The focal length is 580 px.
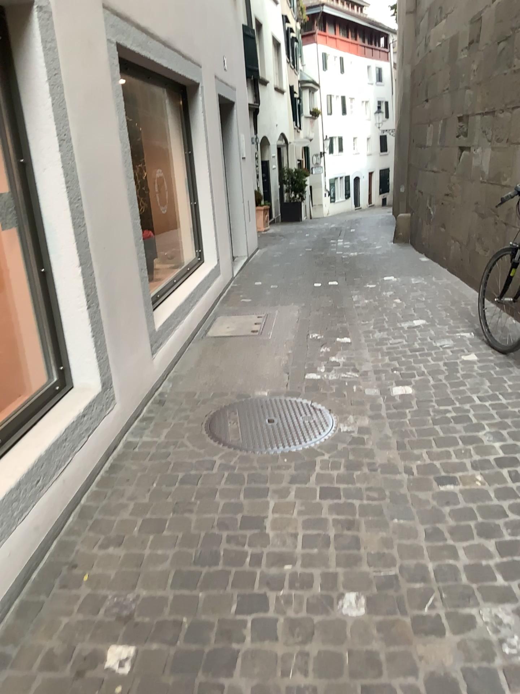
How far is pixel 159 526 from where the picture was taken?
93.2 inches

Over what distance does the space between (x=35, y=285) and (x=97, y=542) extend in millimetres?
1210

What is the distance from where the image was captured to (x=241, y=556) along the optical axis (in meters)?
2.17

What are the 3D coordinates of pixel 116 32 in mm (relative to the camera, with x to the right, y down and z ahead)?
(-825, -1781, 3295)

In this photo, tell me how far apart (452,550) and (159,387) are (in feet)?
7.12

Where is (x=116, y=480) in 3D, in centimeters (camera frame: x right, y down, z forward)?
(-68, 63, 271)

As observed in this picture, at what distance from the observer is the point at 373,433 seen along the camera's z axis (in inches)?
119

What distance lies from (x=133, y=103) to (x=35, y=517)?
10.7ft

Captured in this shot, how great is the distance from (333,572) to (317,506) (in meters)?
0.39

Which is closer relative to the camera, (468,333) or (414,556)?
(414,556)

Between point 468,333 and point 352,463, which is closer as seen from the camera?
point 352,463

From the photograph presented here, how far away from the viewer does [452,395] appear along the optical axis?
11.0 feet

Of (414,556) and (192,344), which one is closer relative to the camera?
(414,556)

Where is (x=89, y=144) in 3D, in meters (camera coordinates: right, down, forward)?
(-0.85, -0.99, 2.86)

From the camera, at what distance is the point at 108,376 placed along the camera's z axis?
2963 mm

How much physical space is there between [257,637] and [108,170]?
7.57 feet

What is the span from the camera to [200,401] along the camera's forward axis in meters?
3.54

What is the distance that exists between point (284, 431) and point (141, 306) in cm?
114

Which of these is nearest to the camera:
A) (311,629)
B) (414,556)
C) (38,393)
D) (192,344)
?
(311,629)

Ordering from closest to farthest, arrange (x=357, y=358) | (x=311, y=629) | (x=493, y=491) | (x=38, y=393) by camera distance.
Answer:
(x=311, y=629) → (x=493, y=491) → (x=38, y=393) → (x=357, y=358)

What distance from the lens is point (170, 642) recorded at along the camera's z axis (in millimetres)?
1808

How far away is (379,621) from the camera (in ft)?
6.00

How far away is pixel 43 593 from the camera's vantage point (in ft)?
6.70
